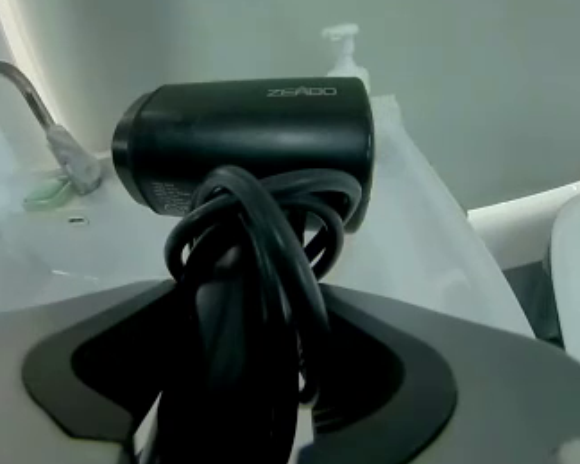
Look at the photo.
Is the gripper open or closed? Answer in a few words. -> Closed around the handle.
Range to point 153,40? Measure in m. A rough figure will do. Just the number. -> 0.38
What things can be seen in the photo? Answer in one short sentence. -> There is a black hair dryer with its cord wrapped around it, a sink with a faucet, a green bar that looks like soap, and a white pump bottle.
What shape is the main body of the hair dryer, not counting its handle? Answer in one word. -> Cylindrical
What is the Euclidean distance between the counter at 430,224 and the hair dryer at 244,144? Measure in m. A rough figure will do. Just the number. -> 0.20
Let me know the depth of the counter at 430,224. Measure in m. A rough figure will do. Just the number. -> 0.24
